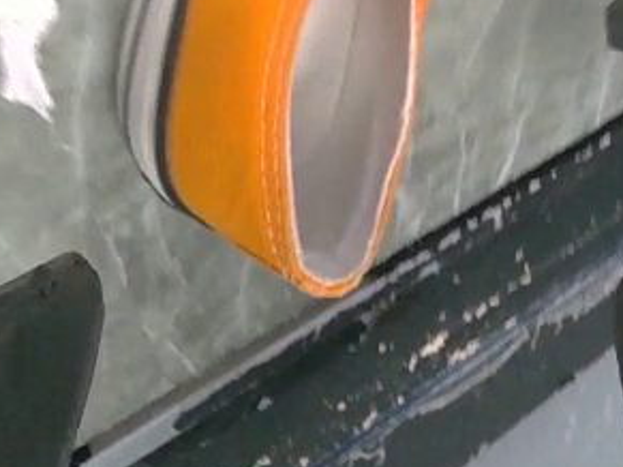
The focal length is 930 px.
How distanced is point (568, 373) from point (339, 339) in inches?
5.42

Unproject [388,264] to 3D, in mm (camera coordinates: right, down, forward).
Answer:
(28, 11, 332)

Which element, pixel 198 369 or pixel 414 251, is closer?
pixel 198 369

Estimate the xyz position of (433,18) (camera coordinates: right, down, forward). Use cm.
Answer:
(4.0, -7.0, 29.4)

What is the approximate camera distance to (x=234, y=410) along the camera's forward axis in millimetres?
321

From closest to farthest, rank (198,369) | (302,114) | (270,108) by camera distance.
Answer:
(270,108)
(302,114)
(198,369)

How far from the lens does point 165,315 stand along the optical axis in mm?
289

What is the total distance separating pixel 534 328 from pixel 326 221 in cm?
19.2

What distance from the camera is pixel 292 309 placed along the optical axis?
0.316 m

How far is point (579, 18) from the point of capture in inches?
13.01

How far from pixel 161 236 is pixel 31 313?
0.501 feet

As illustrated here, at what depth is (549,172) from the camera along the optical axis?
0.358 m

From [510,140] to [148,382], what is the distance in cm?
15.4

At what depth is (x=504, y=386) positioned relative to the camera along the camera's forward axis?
39.4 centimetres

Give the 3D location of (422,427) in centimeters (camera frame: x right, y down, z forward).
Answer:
(4.6, 7.7, 37.5)

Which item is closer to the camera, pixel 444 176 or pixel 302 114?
pixel 302 114

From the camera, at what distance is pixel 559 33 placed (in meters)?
0.328

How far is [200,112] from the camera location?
21.7cm

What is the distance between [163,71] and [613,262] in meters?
0.250

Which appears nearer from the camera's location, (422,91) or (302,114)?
(302,114)

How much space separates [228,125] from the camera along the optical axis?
0.688 ft

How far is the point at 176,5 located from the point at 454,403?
0.222 meters

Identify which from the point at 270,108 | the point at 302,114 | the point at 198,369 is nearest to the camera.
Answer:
the point at 270,108
